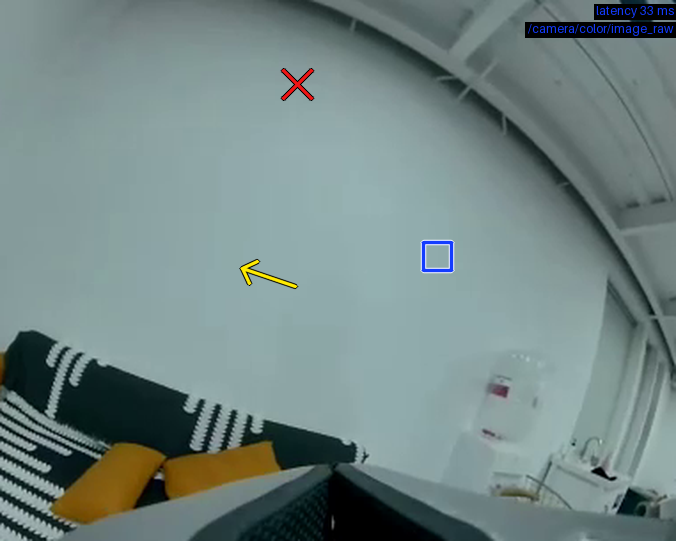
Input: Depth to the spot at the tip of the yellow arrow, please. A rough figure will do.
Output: ~1057mm
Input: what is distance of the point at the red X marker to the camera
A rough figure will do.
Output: ~1295mm
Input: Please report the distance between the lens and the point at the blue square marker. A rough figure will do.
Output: ~1344mm
